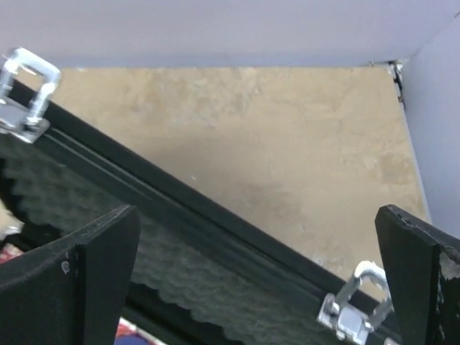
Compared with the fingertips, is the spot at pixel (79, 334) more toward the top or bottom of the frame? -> The spot at pixel (79, 334) is closer to the bottom edge than the fingertips.
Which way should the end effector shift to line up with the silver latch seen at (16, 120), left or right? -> My answer: left.
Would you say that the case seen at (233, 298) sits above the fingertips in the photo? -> No.
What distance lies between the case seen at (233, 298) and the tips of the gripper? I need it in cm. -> Close to 15.5cm.
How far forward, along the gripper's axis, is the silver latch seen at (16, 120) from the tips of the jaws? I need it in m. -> 0.059m more.
